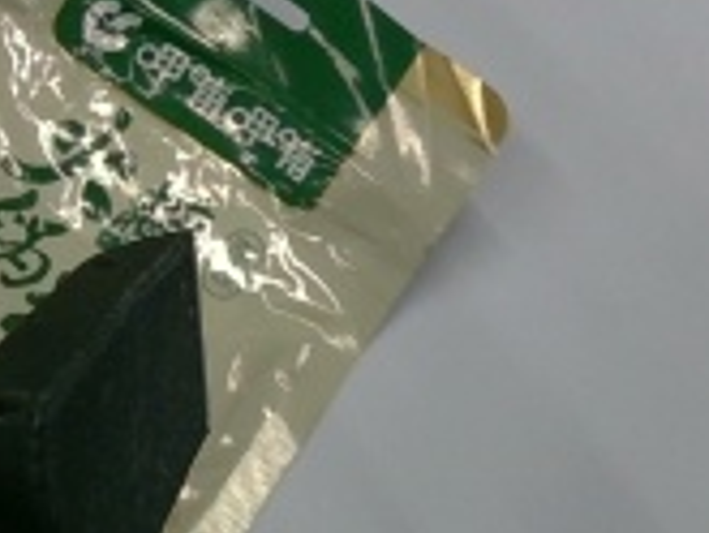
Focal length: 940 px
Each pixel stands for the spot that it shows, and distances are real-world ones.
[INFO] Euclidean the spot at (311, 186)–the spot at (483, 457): 7.2 cm.
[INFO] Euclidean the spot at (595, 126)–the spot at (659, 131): 1.9 cm.
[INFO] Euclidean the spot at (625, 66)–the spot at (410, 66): 8.6 cm.
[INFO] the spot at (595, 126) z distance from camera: 25.4 cm.
